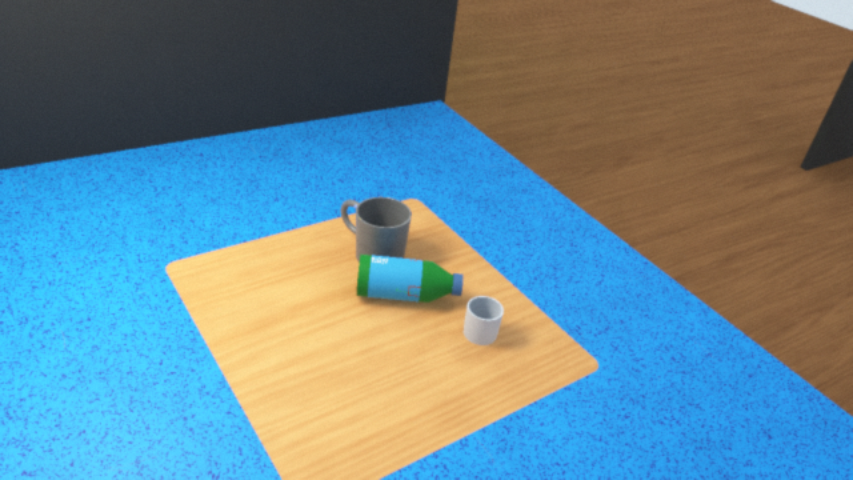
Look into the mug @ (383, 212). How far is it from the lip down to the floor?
about 0.073 metres
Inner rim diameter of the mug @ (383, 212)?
about 0.073 metres
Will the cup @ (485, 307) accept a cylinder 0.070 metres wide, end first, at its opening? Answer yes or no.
no
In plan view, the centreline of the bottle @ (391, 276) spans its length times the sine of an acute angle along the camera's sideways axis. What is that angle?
about 87°
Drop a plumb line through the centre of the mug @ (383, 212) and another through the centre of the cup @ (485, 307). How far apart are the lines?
about 0.204 metres
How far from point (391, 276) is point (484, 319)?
about 0.136 metres
